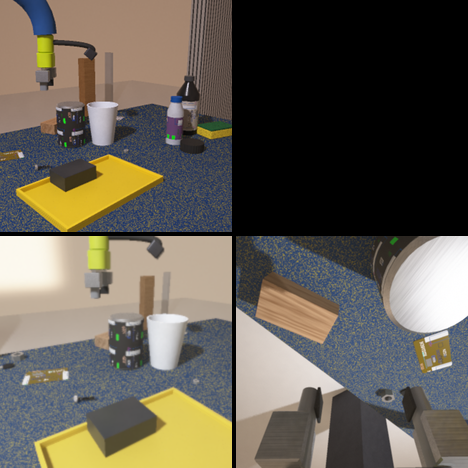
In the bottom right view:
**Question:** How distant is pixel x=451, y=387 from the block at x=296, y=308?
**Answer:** about 34.5cm

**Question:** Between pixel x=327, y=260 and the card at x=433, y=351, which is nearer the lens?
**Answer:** pixel x=327, y=260

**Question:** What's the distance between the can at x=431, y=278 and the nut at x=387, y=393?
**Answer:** about 27.9cm

